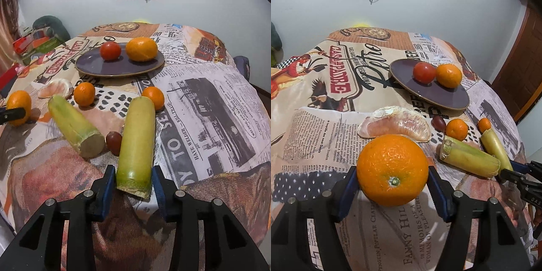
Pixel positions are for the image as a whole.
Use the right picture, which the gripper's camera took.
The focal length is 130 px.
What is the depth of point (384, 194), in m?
0.088
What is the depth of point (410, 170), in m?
0.091
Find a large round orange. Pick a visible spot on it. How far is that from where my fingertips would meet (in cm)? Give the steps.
Where the fingertips would meet: pixel (393, 168), depth ≈ 13.1 cm
Large round orange: pixel (392, 169), depth ≈ 8.9 cm
Ahead = object depth - fingertip depth = 8.9 - 13.1 = -4.2 cm
Right of the fingertips ≈ 0.0 cm
Down from the fingertips ≈ -1.0 cm
Total distance = √(ahead² + right² + down²) = √((-4.2)² + 0.0² + (-1.0)²) = 4.3 cm
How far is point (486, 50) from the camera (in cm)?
118.0
